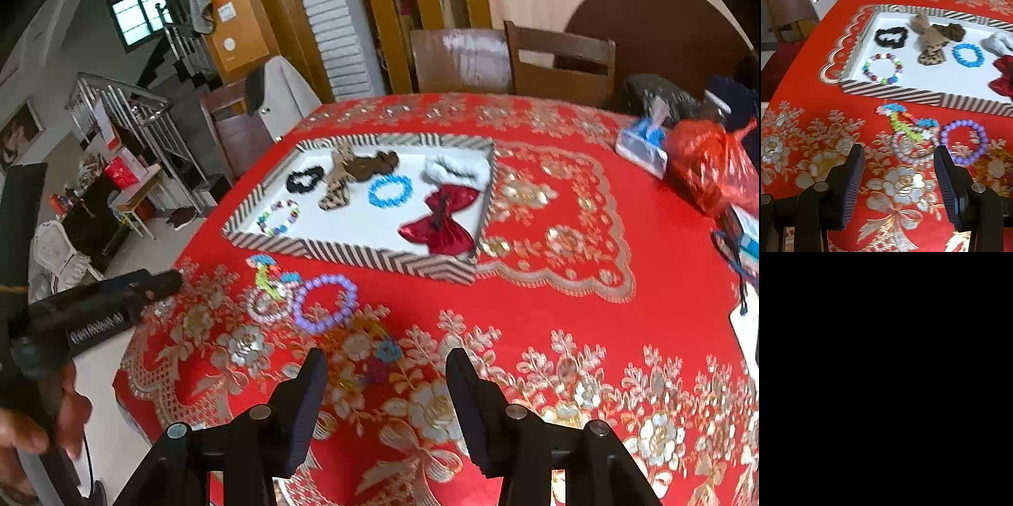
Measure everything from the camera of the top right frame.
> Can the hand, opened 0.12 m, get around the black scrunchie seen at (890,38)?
Yes.
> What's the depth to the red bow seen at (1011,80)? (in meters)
0.296
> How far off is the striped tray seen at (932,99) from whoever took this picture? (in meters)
0.273
